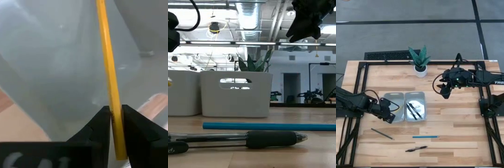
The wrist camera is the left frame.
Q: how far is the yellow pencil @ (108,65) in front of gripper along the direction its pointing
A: 0.6 cm
